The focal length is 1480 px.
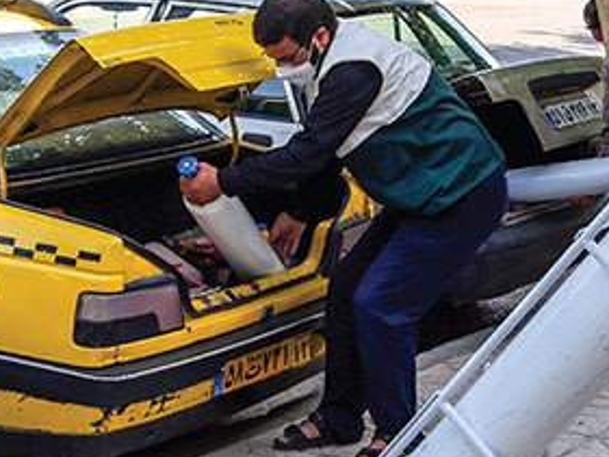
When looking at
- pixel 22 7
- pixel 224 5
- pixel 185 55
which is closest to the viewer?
pixel 185 55

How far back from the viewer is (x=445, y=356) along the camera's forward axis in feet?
22.5

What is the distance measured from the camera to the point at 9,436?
15.4 ft

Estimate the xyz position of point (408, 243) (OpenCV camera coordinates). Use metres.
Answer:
(0.35, 0.05, 5.16)

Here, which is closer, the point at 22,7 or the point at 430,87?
the point at 430,87

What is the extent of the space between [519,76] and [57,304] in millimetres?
3609

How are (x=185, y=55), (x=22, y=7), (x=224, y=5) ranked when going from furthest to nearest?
(x=224, y=5), (x=22, y=7), (x=185, y=55)

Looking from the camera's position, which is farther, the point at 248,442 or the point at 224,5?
the point at 224,5

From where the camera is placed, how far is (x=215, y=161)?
6.25 metres

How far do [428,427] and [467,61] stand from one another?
3.88 m

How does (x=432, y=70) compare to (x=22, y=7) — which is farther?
(x=22, y=7)

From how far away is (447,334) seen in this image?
7.75 m

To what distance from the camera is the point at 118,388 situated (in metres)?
4.63

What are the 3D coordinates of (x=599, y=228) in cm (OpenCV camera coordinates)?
(82, 0, 424)

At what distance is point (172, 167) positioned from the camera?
6015 mm

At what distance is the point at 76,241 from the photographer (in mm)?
4654

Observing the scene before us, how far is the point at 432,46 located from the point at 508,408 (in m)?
4.07

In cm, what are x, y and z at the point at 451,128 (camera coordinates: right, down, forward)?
(50, -35, 518)

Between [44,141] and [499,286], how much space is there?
251 cm

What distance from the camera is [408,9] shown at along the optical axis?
8.25 m

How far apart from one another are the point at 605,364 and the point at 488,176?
1.13 meters

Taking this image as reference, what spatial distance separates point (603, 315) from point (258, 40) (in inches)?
60.7

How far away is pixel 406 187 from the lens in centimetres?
511
